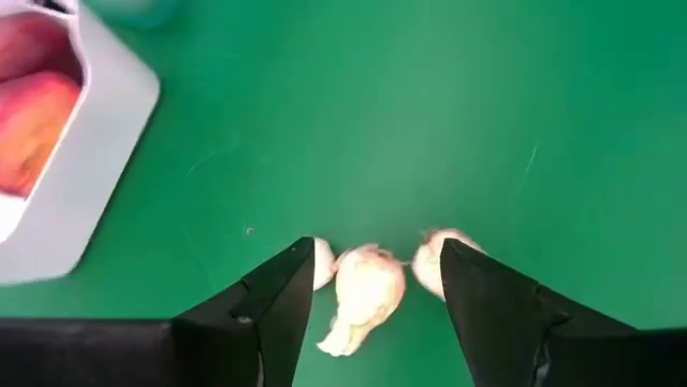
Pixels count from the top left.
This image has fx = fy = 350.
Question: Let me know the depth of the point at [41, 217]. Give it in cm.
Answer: 22 cm, roughly.

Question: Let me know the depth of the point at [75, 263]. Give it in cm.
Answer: 26 cm, roughly.

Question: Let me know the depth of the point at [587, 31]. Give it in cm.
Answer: 24 cm, roughly.

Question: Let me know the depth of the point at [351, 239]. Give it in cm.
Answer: 24 cm, roughly.

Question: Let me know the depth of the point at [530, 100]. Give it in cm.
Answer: 23 cm, roughly.

